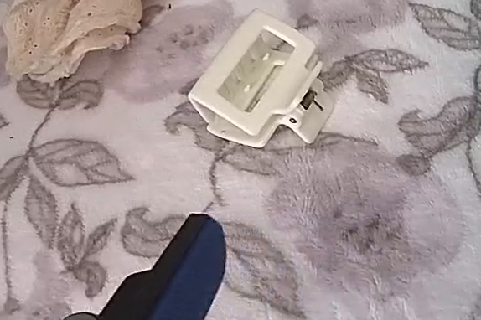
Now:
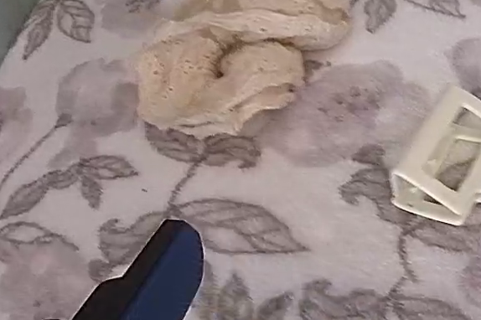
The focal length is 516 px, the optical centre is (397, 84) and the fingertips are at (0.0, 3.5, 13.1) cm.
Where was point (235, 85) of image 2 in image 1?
[66, 31]
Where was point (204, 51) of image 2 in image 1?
[59, 7]
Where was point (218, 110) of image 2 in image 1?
[51, 54]
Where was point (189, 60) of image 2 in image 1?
[49, 17]
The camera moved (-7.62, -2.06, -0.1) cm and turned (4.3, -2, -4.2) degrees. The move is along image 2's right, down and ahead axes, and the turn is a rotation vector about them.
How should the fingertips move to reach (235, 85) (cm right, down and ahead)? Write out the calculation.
In image 1: (66, 31)
Lens distortion: too large to triangulate
Estimated depth ≈ 21.0 cm
Right of the camera ≈ -6.9 cm
Down from the camera ≈ 0.1 cm
Offset = (right, down, depth) − fingertips = (-6.9, 0.1, 21.0) − (0.0, 3.5, 13.1) = (-6.9, -3.4, 7.9) cm
Between the fingers? no
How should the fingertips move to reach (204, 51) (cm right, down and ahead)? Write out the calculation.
In image 1: (59, 7)
Lens distortion: too large to triangulate
Estimated depth ≈ 24.5 cm
Right of the camera ≈ -9.7 cm
Down from the camera ≈ -1.7 cm
Offset = (right, down, depth) − fingertips = (-9.7, -1.7, 24.5) − (0.0, 3.5, 13.1) = (-9.7, -5.2, 11.4) cm
Between the fingers? no
